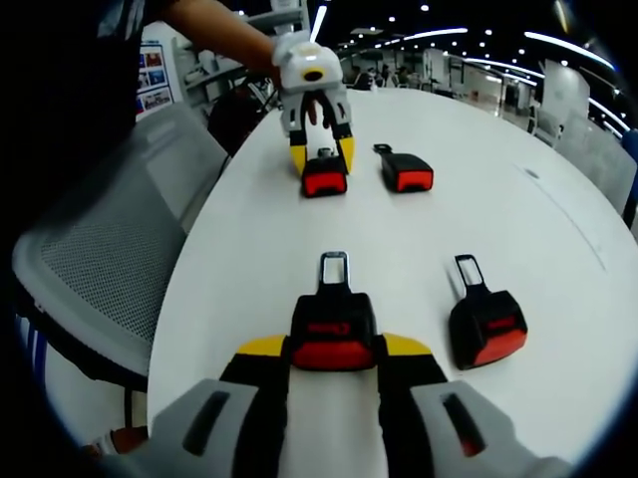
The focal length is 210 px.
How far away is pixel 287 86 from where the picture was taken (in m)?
0.20

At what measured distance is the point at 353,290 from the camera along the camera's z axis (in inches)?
6.06

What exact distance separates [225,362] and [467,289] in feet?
0.59

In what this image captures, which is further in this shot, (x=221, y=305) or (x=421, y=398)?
(x=221, y=305)

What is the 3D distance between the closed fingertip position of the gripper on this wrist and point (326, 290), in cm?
3.3

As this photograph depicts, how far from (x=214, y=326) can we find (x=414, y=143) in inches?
16.26

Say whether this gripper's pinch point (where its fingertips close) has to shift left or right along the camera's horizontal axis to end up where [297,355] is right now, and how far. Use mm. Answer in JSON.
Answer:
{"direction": "left", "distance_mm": 20}

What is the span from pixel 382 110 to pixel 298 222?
612mm

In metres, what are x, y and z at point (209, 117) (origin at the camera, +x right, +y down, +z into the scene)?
(-0.986, -1.071, 1.336)

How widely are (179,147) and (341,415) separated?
472mm

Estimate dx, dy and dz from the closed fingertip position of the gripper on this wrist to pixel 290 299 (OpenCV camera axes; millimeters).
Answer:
(-31, -19, 30)

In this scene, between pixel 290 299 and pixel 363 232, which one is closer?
pixel 290 299

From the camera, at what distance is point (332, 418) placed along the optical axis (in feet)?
0.30

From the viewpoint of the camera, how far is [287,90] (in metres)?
0.21

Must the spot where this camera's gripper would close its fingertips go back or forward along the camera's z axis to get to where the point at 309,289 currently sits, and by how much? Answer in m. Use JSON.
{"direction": "forward", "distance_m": 0.034}

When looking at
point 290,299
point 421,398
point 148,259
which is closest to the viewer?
point 421,398

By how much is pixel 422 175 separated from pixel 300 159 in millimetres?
154

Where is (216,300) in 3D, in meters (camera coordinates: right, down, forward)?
(-0.095, 0.049, 0.160)

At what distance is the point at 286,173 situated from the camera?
0.990ft

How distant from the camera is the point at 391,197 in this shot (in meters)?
0.23

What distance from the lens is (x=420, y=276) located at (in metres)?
0.15

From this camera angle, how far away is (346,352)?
0.336 ft

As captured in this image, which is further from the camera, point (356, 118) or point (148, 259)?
point (356, 118)

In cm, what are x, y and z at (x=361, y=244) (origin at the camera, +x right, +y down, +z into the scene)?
(3.1, 0.1, 18.4)

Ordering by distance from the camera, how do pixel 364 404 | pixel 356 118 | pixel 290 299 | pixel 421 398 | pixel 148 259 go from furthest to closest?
pixel 356 118
pixel 148 259
pixel 290 299
pixel 364 404
pixel 421 398

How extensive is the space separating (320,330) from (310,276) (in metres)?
0.06

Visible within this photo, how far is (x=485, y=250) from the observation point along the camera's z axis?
0.16 m
